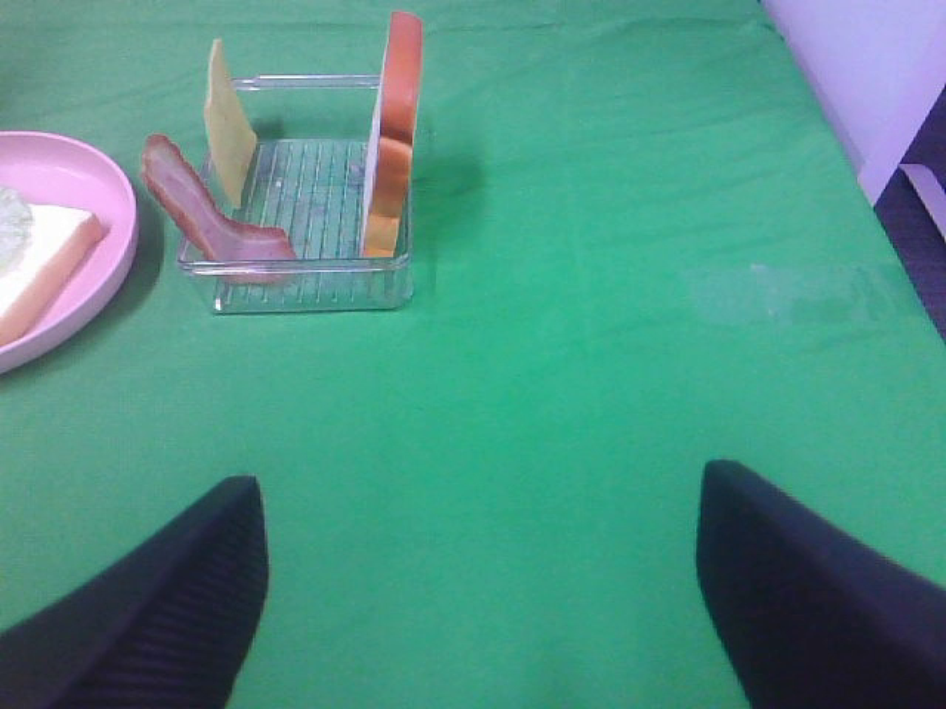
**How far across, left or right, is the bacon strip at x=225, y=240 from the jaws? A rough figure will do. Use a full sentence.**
To line the gripper up with the bacon strip at x=225, y=240, it needs to move 0.15 m left.

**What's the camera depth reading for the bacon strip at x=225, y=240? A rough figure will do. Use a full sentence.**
The camera is separated from the bacon strip at x=225, y=240 by 0.47 m.

